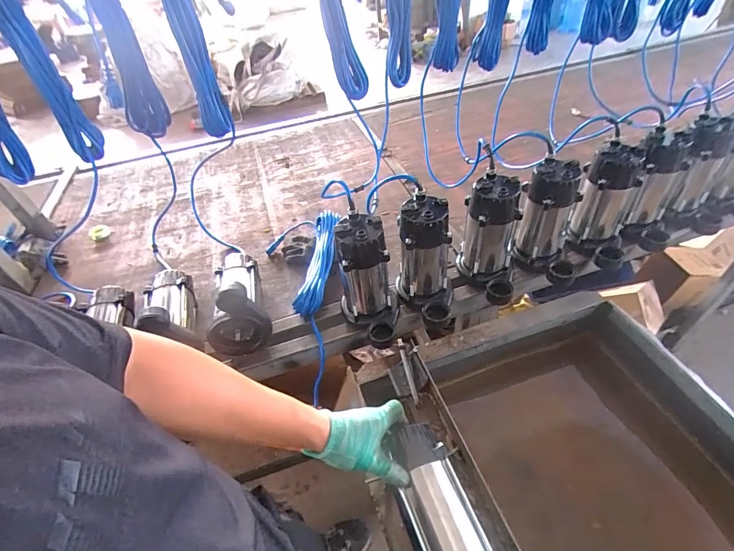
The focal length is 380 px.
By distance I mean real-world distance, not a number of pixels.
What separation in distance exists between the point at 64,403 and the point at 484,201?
66.2 centimetres

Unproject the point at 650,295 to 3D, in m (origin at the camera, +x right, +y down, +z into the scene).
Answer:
(0.991, 0.068, 1.317)

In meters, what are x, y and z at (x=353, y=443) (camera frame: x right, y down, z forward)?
(-0.017, 0.210, 0.472)

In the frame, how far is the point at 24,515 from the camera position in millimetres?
162

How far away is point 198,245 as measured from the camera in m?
1.029

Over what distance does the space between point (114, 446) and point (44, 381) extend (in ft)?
0.178

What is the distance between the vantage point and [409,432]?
1.789ft

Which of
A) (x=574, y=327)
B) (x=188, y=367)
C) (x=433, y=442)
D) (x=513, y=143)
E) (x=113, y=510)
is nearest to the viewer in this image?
(x=113, y=510)

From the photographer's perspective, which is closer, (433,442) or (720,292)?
(433,442)

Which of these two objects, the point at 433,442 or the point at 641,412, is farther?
the point at 641,412

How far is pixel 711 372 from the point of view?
1.383 metres

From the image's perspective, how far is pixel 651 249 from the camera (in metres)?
0.862

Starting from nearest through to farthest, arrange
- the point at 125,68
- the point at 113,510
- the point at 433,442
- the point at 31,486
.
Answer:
the point at 31,486
the point at 113,510
the point at 433,442
the point at 125,68

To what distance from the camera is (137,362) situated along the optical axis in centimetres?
37.3

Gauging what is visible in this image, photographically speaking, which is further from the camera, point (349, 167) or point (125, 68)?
point (349, 167)

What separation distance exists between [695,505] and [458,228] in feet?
2.311

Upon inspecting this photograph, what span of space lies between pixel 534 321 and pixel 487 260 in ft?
0.503

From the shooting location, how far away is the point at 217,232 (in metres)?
1.063

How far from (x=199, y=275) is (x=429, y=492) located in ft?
2.435

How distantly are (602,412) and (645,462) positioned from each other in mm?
112

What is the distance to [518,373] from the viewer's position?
2.770 ft

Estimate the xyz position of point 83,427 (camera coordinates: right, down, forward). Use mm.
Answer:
(-156, 83, 207)

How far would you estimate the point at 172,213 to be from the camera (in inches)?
45.69
